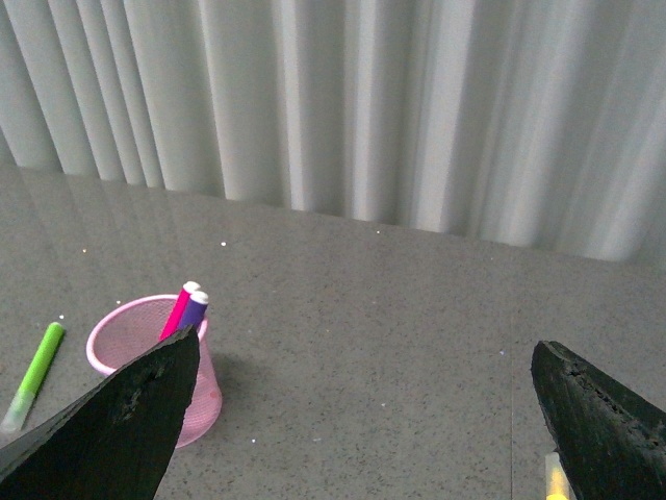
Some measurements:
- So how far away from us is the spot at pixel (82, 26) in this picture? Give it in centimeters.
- Estimated at 69.0 centimeters.
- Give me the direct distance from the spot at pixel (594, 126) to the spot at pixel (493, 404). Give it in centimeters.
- Close to 41.2 centimeters.
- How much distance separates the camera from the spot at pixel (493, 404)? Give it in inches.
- The camera is 14.9 inches from the spot at pixel (493, 404).
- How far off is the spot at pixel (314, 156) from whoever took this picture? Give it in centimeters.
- It's roughly 68.5 centimeters from the lens.
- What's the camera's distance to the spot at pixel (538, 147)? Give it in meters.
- Looks like 0.568 meters.
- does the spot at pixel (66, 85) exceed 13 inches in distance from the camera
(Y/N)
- Y
